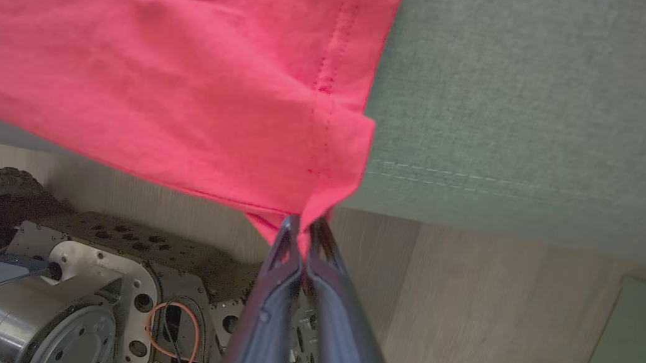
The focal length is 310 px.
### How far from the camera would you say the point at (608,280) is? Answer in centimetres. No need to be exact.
51 centimeters

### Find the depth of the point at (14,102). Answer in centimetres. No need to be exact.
16 centimeters

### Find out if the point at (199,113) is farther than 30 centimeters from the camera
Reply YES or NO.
NO

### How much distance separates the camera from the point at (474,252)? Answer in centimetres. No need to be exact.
51 centimeters

